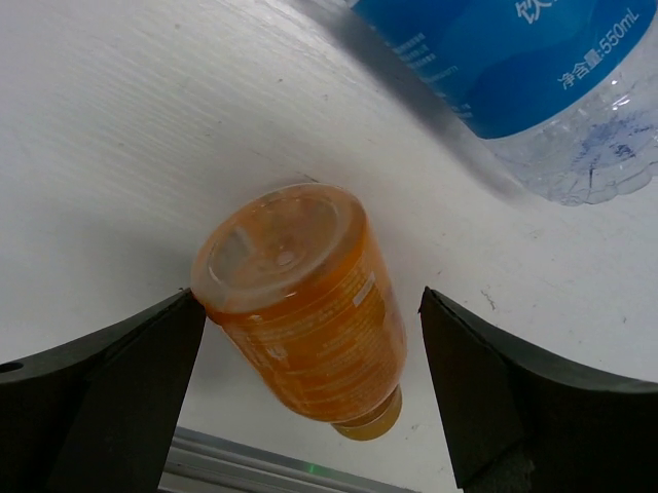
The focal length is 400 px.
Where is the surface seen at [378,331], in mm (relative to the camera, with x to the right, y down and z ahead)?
(16, 26, 133)

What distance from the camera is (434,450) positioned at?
251 millimetres

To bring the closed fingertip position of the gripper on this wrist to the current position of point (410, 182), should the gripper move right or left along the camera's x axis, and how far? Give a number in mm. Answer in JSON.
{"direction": "right", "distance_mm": 42}

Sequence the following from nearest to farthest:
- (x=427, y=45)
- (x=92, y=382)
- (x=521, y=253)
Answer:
1. (x=92, y=382)
2. (x=427, y=45)
3. (x=521, y=253)

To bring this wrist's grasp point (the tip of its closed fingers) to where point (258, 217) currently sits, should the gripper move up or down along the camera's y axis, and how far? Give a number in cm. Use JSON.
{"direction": "up", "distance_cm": 3.0}

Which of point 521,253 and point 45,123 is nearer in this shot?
point 45,123

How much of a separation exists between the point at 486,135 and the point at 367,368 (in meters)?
0.089

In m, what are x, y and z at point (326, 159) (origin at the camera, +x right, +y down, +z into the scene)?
(-0.001, -0.039, 0.169)

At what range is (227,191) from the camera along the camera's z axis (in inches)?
6.65

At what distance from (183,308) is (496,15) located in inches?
4.83

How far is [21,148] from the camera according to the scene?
0.152 meters

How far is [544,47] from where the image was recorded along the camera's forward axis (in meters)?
0.106

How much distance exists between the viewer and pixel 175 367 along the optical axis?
0.122 metres

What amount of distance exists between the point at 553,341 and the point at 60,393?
235 millimetres

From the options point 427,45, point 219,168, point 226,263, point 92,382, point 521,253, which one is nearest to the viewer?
point 92,382

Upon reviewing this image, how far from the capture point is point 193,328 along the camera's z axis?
13.8 centimetres

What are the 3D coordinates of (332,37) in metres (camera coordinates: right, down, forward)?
(0.001, -0.081, 0.150)

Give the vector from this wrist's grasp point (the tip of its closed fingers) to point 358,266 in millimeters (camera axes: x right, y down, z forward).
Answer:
(15, -12, -29)

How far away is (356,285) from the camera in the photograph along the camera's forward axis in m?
0.120

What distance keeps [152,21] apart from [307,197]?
0.083m

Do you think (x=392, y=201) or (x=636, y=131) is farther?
(x=392, y=201)

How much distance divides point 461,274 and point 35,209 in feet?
0.627

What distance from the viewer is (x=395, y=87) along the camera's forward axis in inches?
6.32

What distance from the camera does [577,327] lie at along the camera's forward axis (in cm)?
22.4

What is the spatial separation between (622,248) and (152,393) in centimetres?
22.6

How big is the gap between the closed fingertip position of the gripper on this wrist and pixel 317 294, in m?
0.035

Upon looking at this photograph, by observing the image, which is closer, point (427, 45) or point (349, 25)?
point (427, 45)
